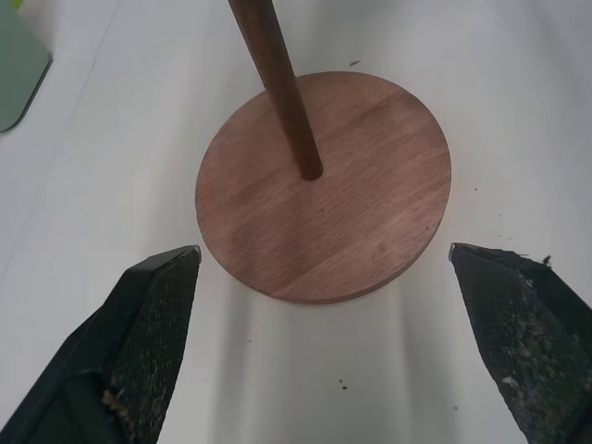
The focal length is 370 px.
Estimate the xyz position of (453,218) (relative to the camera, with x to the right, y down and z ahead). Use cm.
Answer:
(7.7, -0.2, 17.8)

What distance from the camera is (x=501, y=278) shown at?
78 mm

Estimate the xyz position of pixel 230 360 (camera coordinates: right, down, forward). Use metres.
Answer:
(-0.033, 0.069, 0.184)

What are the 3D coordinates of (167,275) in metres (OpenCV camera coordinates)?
(-0.028, 0.011, 0.080)

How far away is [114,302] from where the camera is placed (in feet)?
0.222

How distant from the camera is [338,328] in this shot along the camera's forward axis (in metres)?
0.174

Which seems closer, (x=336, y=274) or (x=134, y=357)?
(x=134, y=357)

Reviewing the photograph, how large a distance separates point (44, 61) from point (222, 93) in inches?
7.42

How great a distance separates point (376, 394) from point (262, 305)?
0.225ft

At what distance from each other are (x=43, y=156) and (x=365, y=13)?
270mm

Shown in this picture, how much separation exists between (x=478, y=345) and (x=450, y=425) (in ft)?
0.254

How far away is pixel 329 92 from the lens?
220mm

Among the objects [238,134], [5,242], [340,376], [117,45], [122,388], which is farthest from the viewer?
[117,45]

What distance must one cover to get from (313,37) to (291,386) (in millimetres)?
221

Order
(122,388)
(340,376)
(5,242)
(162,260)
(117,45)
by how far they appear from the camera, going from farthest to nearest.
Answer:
(117,45) > (5,242) > (340,376) > (162,260) > (122,388)

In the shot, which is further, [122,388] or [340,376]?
[340,376]

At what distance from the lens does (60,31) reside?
1.145 ft

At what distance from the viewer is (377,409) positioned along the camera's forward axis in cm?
15.6

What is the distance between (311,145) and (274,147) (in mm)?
54

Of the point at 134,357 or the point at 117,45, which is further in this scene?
the point at 117,45

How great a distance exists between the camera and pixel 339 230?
0.604 ft

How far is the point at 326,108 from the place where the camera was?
8.48 inches

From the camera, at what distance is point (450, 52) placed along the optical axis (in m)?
0.216
